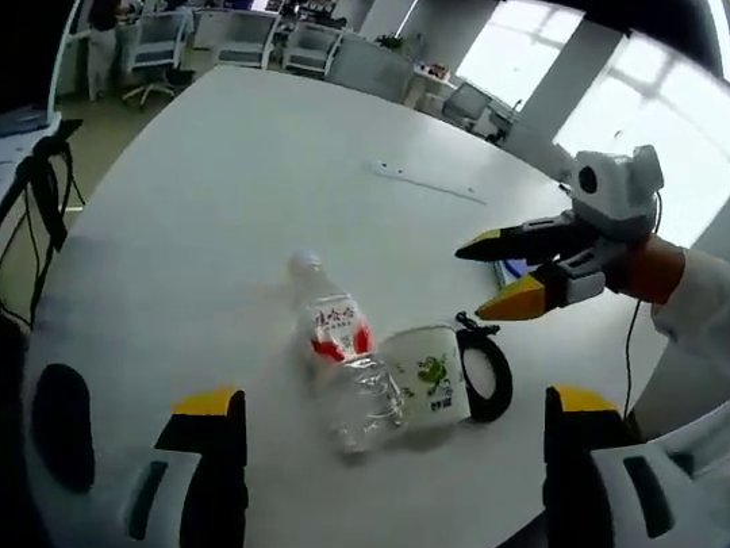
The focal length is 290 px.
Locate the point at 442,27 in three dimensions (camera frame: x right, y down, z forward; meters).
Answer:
(1.316, -4.677, 3.740)

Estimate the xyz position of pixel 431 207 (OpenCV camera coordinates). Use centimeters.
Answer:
(11.9, -11.9, 49.0)

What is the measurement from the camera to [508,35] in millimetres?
2560

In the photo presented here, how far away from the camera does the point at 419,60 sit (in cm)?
424.1

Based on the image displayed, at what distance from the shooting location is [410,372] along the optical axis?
0.21 meters

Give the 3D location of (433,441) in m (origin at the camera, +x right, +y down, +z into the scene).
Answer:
(0.058, 0.154, 0.223)

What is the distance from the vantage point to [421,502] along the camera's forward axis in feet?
0.59

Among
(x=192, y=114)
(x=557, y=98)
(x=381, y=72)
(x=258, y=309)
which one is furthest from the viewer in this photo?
(x=557, y=98)

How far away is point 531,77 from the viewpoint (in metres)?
2.40

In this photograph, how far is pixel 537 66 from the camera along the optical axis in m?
2.30

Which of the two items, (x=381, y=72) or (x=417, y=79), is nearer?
(x=381, y=72)

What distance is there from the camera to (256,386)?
0.673 ft

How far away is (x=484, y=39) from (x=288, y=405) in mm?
4947

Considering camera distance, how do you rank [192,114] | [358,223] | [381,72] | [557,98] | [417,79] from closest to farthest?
[358,223], [192,114], [381,72], [557,98], [417,79]

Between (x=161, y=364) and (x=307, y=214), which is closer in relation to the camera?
(x=161, y=364)

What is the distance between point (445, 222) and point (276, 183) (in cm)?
28.5

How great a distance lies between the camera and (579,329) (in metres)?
0.43

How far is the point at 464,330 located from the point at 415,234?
0.17 metres

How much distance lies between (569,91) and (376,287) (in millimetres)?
3281

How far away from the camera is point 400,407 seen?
7.81 inches

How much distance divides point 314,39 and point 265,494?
10.224ft

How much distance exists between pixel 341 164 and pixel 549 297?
16.05 inches
